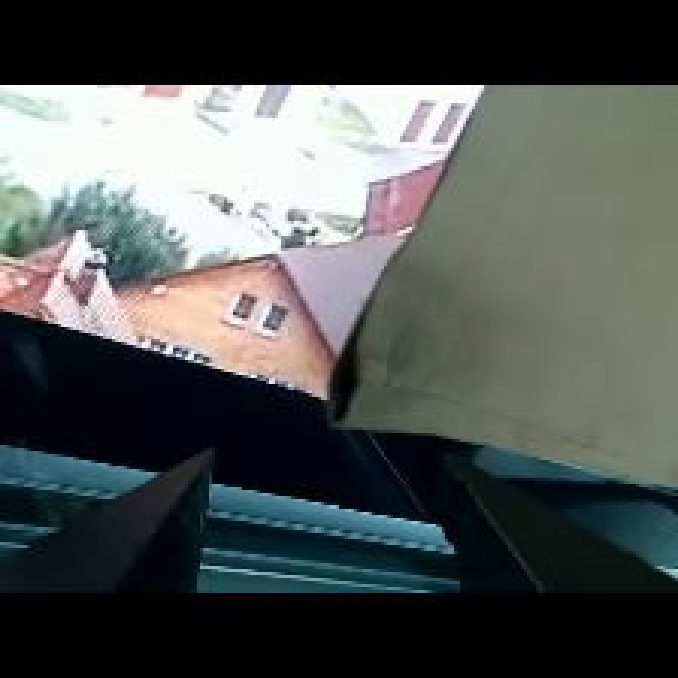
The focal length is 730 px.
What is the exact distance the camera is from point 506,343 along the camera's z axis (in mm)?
241

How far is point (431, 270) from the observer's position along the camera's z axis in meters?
0.220

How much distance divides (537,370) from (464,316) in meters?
0.039

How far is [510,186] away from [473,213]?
1.4cm

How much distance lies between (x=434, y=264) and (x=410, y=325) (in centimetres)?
2.0

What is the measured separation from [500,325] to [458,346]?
0.016m

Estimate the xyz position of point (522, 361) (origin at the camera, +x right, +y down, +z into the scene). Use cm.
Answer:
(7.0, 0.3, 24.6)

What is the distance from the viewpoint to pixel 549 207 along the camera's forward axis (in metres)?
0.225

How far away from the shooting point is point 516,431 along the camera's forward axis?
26.0 cm

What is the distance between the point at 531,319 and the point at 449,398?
0.037m

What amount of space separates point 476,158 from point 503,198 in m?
0.016

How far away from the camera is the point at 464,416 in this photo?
248 mm

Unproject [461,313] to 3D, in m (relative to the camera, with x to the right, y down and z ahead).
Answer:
(0.046, -0.013, 0.230)

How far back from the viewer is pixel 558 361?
9.91 inches

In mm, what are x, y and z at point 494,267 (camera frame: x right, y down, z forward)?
(55, -26, 226)

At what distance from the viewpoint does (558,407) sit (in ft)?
0.859

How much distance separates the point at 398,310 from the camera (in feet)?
0.731

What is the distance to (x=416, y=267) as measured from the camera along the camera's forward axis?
21.8 cm
